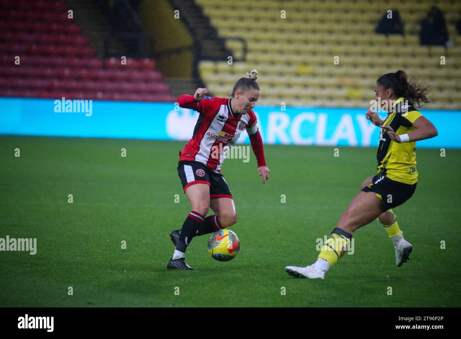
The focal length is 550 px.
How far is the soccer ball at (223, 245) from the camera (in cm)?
504.3
